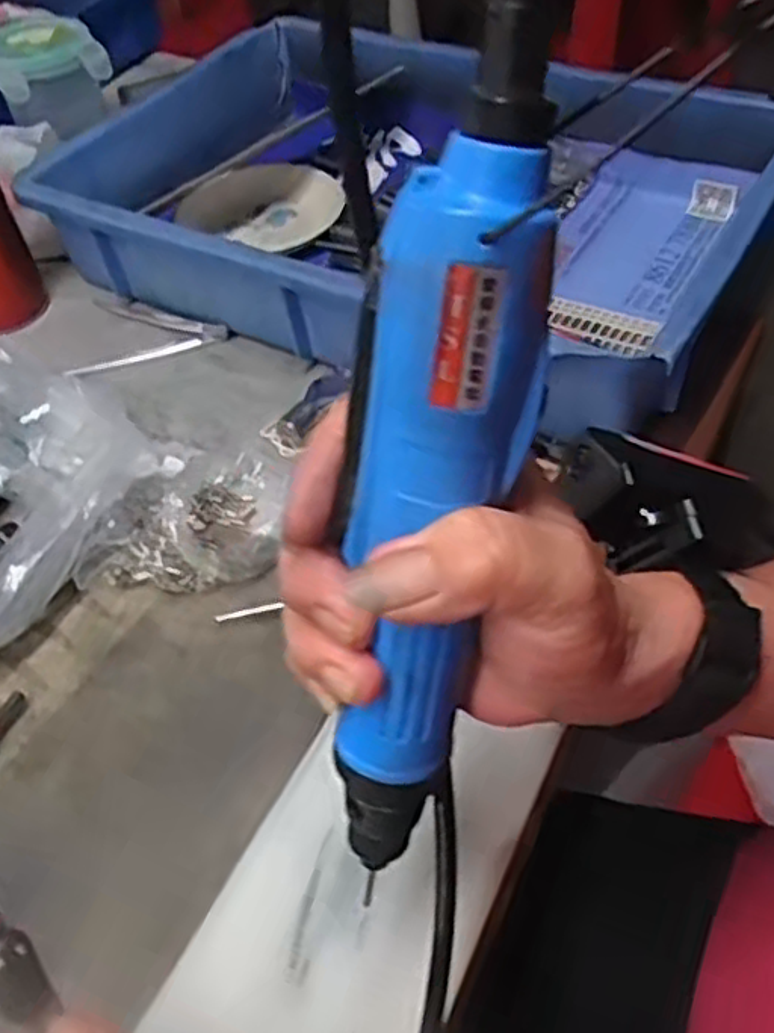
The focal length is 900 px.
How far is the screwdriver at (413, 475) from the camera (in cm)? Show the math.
Opposite edges: (461, 132), (378, 871)
Actual span parallel to the image plane ≈ 18.1 cm
Apparent span = √((461 − 378)² + (871 − 132)²) = 744 px
Distance from the camera = focal length × actual span ÷ apparent span = 900 × 18.1 ÷ 744 = 21.9 cm
